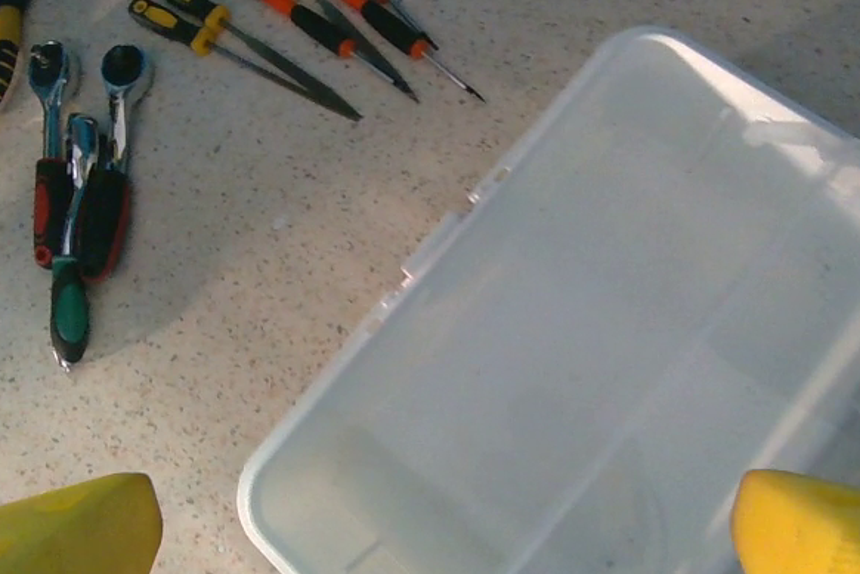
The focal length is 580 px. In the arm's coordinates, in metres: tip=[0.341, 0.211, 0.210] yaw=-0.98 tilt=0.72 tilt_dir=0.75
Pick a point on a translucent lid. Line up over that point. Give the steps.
Translucent lid: at (661, 309)
Spot straight below the gripper: (497, 456)
Error right in the image ≈ 0.082 m
Error up in the image ≈ 0.068 m
Image right, in the arm's axes = (cos(yaw), sin(yaw)) = (cos(-0.98), sin(-0.98)) = (0.557, -0.830)
Image up, in the arm's axes = (-sin(yaw), cos(yaw)) = (0.830, 0.557)
Move = error right × image right + error up × image up = 0.082 × (0.557, -0.830) + 0.068 × (0.830, 0.557) = (0.102, -0.030) m
Goal = tip + move = (0.341, 0.211) + (0.102, -0.030) = (0.443, 0.181) m
Distance to move = √(0.102² + (-0.030)²) = 0.106 m
Lined up before moving (within 0.02 m)? 0.106 ≥ 0.02, so no
